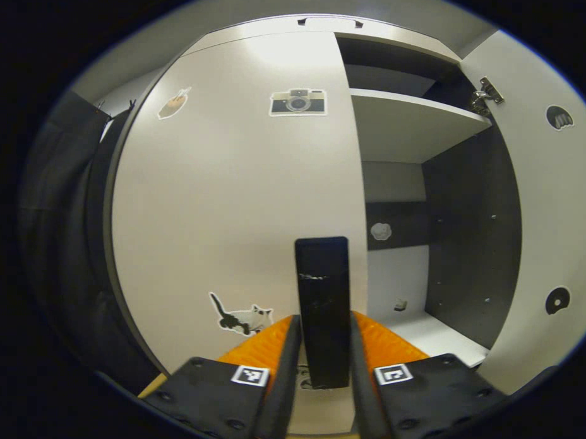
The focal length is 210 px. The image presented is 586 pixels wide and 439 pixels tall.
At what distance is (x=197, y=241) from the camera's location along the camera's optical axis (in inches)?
6.15

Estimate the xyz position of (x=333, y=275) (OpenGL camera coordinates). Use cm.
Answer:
(2.2, -3.6, -11.0)

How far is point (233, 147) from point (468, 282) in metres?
0.447

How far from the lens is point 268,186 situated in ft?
0.501

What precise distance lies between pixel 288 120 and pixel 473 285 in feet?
1.378

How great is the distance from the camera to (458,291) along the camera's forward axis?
0.288 metres

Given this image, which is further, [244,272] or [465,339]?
[465,339]

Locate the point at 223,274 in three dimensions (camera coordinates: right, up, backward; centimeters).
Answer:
(-5.7, -5.0, -15.3)

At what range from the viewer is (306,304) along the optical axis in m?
0.111

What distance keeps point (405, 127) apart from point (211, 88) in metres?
0.271

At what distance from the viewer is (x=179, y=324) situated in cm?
15.6

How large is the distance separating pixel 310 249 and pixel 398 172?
41.2 cm

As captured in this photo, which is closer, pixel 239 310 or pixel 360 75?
pixel 239 310

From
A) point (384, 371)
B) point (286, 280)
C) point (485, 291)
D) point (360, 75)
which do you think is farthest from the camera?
point (360, 75)

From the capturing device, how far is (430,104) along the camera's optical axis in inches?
6.65

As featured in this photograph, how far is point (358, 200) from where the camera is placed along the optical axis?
0.146 metres

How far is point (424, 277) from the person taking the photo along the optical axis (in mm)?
422

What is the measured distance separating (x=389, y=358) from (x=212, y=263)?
0.479 ft

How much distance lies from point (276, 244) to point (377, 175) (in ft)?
1.199

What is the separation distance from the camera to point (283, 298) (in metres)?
0.147

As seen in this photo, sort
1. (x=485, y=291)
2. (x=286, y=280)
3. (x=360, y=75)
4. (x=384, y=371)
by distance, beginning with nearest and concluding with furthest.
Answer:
1. (x=384, y=371)
2. (x=286, y=280)
3. (x=485, y=291)
4. (x=360, y=75)

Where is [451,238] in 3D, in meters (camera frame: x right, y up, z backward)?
(0.324, -0.045, -0.320)
